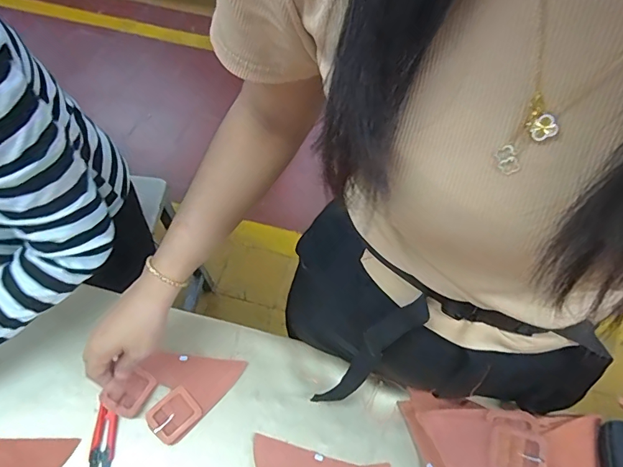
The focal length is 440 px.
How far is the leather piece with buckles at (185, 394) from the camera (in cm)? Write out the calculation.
Edge pixels: (242, 360), (162, 442)
Physical size ≈ 13.4 cm
Apparent size = √((242 - 162)² + (442 - 360)²) = 115 px
Depth = focal length · physical size / apparent size = 440 · 13.4 / 115 = 51.3 cm
